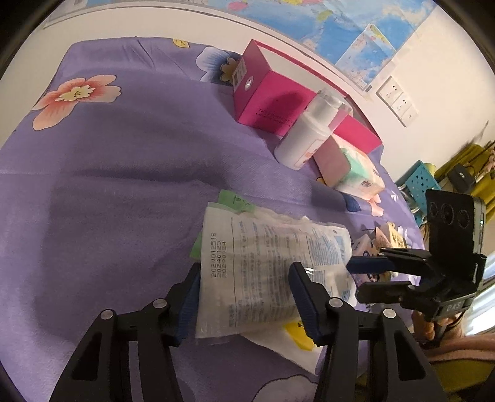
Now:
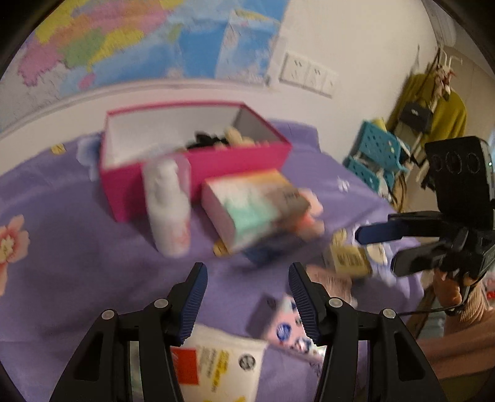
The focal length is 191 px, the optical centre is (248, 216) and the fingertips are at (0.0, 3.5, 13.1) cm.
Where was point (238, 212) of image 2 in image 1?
[352, 160]
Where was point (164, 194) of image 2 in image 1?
[328, 113]
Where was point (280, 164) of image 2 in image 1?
[368, 151]
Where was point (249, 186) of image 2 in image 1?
[355, 150]
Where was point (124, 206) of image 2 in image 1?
[258, 110]
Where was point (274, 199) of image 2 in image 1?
[368, 168]
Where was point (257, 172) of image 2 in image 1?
[355, 147]
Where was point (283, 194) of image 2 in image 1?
[373, 169]
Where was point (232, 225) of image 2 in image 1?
[348, 165]
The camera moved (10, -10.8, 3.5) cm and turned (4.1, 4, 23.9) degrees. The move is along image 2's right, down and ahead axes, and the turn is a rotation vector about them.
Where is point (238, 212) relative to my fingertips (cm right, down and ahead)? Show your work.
Match in image 1: (352, 160)
Lens distortion: too large to triangulate
Depth by eye ≈ 21.5 cm
Right of the camera = (x - centre x) · depth / focal length = (238 - 248) · 21.5 / 191 = -1.1 cm
Down from the camera = (y - centre y) · depth / focal length = (212 - 216) · 21.5 / 191 = -0.5 cm
From the fingertips = (right, down, depth) - fingertips = (-1.1, -0.5, 21.5) - (0.0, 3.5, 13.1) = (-1.1, -4.0, 8.4) cm
Between the fingers? no
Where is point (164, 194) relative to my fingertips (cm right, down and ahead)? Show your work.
Match in image 1: (328, 113)
Lens distortion: too large to triangulate
Depth by eye ≈ 15.7 cm
Right of the camera ≈ -7.4 cm
Down from the camera ≈ -2.0 cm
From the fingertips = (right, down, depth) - fingertips = (-7.4, -2.0, 15.7) - (0.0, 3.5, 13.1) = (-7.4, -5.5, 2.6) cm
Between the fingers? no
